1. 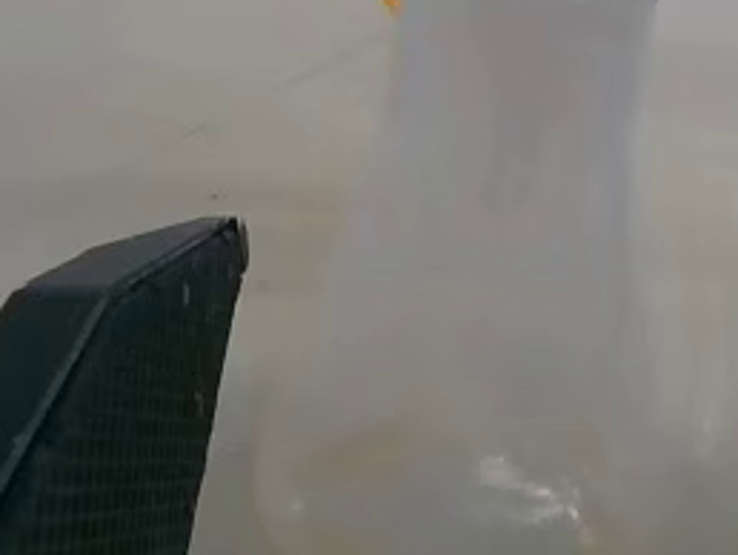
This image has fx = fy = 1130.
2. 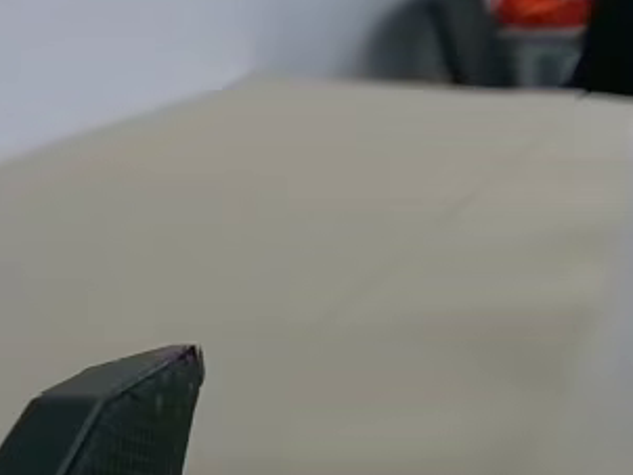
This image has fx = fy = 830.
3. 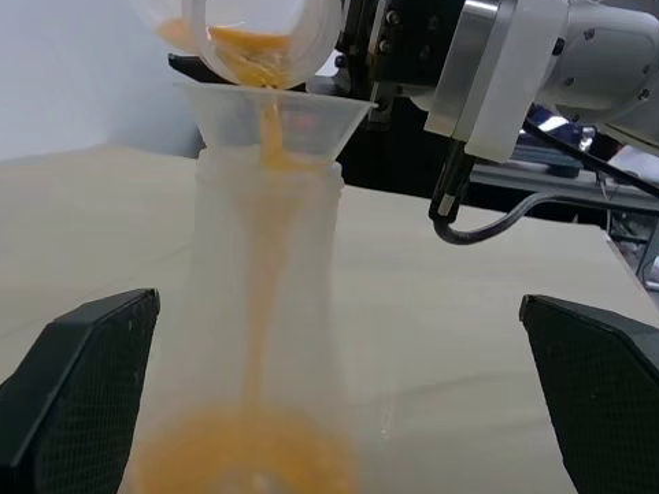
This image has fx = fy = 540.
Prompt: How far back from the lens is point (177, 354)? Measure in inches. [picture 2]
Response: About 3.9 inches

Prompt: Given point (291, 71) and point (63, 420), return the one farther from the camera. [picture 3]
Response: Point (291, 71)

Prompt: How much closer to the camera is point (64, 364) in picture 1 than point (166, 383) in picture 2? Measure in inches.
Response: 0.8 inches

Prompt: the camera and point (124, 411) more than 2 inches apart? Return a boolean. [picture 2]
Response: True

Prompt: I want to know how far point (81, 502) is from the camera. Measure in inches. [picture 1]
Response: About 2.8 inches

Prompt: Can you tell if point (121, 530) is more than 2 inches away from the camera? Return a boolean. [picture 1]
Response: True

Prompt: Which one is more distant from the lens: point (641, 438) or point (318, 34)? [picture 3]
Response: Point (318, 34)

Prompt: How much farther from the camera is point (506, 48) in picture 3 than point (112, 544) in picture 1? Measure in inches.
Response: 3.6 inches

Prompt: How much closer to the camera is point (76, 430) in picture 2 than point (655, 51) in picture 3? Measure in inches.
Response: 6.3 inches

